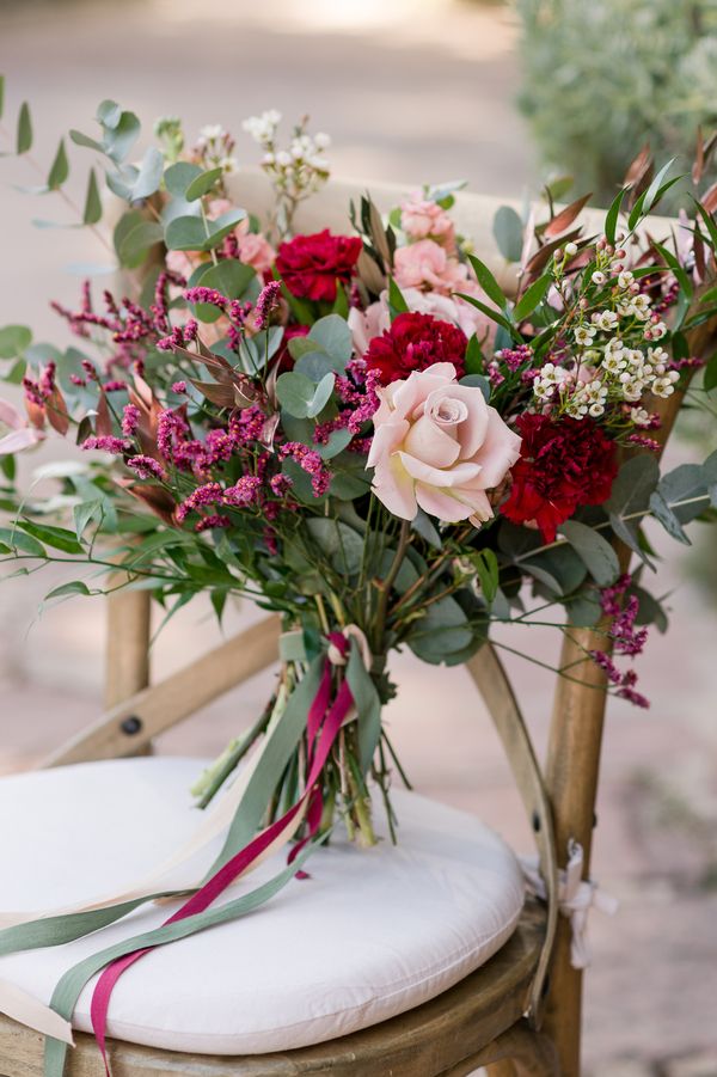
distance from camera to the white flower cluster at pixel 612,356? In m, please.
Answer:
1.14
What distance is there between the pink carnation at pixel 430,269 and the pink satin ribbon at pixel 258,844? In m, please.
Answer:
0.37
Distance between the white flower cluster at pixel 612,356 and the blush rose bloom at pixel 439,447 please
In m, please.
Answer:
0.11
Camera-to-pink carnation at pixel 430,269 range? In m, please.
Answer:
1.27
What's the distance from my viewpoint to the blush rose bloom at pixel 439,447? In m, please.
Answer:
1.13
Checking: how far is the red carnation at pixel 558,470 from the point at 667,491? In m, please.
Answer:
0.12
